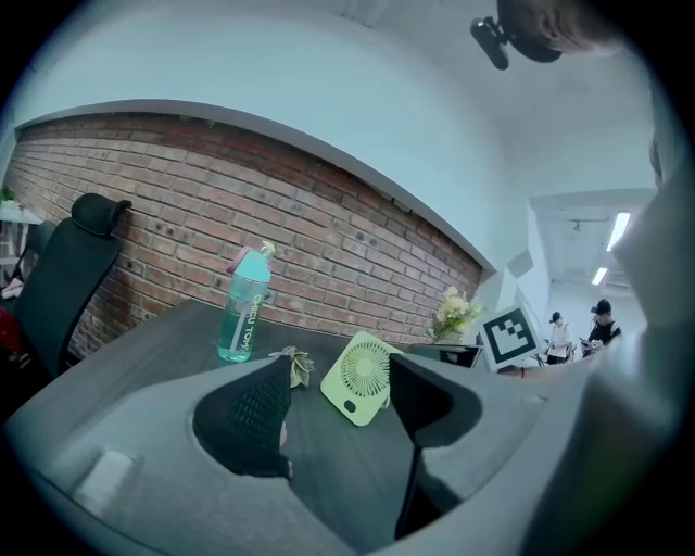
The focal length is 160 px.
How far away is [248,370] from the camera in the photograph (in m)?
0.060

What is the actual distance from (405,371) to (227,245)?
2.136 feet

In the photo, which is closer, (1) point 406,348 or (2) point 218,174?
(2) point 218,174

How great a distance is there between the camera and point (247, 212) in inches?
20.84

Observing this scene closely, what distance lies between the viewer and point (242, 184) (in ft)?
1.669

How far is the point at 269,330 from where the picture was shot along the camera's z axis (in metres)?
0.520

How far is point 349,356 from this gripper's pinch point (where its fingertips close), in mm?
262

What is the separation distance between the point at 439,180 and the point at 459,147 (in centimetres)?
42.5

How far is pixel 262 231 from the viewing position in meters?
0.558

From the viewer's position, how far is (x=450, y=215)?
2.367 feet

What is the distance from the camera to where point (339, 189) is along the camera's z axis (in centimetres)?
64.5

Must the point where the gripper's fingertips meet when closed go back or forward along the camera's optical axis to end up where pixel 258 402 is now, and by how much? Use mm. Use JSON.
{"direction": "back", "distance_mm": 54}

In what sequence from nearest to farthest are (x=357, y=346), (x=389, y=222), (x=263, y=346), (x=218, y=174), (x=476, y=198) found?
1. (x=357, y=346)
2. (x=263, y=346)
3. (x=218, y=174)
4. (x=389, y=222)
5. (x=476, y=198)

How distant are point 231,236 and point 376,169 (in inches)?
23.06

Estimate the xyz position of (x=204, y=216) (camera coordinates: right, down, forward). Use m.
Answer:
(-0.506, -0.213, 0.472)

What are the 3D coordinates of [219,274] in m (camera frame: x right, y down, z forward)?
(-0.451, -0.004, 0.514)

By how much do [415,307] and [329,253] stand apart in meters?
0.570

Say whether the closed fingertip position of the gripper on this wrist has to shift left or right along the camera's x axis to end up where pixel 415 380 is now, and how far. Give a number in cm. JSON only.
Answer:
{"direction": "right", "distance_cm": 2.5}

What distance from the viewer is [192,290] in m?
0.478

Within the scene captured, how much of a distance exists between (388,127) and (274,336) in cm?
93.4

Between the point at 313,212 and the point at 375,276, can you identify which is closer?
the point at 313,212

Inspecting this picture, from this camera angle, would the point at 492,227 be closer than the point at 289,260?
No

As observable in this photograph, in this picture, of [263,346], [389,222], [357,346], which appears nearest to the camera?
[357,346]

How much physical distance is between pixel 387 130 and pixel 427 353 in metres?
0.803

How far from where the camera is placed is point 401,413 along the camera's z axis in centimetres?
7.3

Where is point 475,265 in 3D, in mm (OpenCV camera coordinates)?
(1014, -75, 1073)

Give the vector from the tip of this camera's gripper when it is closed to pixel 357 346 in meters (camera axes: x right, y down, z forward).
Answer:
(0.022, 0.106, 0.236)
